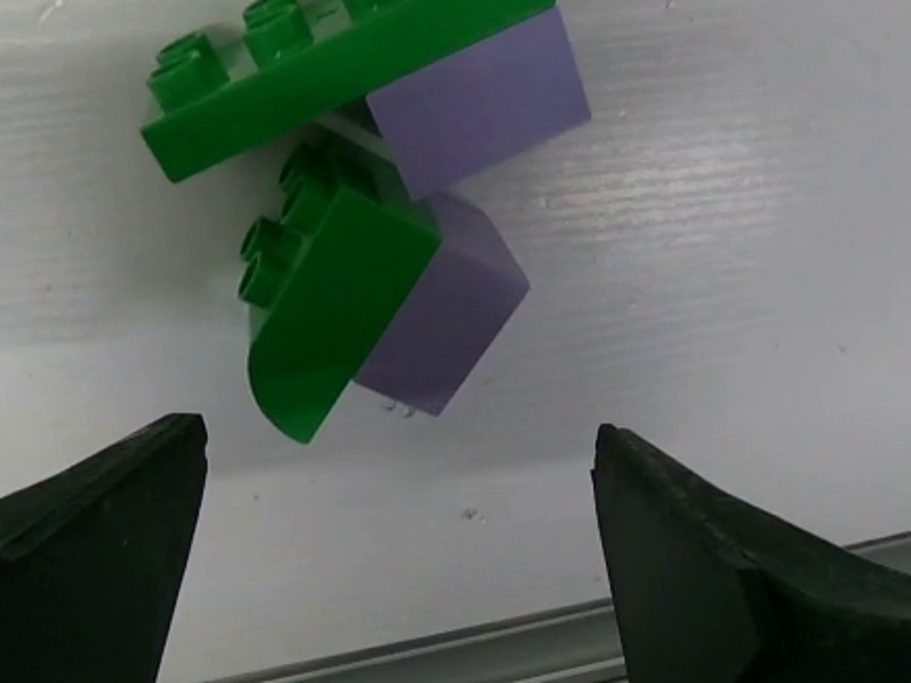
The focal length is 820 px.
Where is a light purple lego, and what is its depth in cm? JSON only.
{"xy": [472, 287], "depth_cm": 14.2}
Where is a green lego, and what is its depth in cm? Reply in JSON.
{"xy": [393, 17], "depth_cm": 11.6}
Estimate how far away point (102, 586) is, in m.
0.10
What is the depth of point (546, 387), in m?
0.20
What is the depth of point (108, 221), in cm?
15.5
